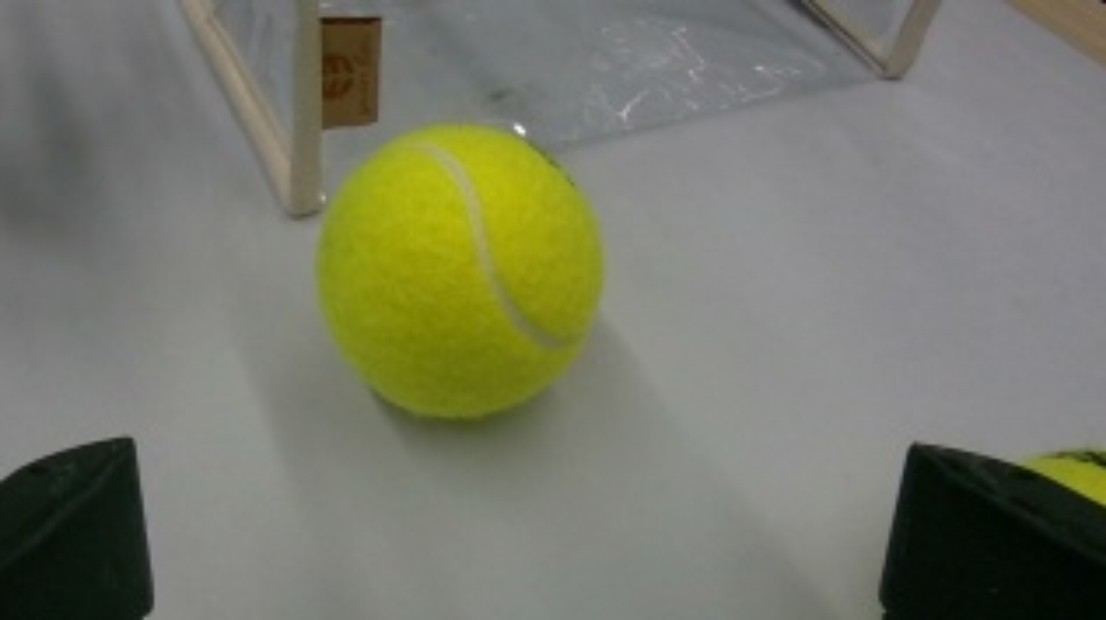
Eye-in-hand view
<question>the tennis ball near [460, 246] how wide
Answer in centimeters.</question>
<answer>6.1</answer>
